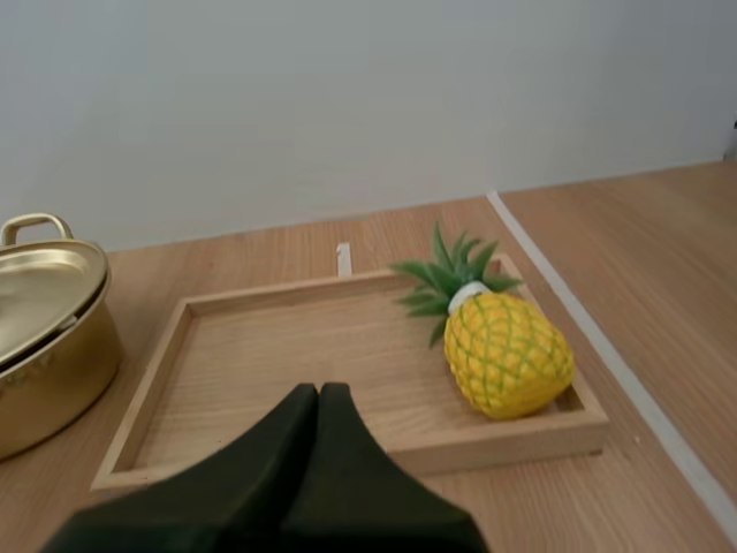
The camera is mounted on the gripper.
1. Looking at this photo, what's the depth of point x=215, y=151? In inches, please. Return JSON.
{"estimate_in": 17.1}
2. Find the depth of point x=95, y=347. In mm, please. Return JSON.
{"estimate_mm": 291}
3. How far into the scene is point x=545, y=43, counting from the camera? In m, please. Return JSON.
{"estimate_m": 0.402}
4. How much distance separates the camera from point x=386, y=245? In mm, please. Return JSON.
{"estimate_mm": 427}
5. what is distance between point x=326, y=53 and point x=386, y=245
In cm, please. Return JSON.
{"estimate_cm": 18.0}
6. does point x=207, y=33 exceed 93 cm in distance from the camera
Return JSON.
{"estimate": false}
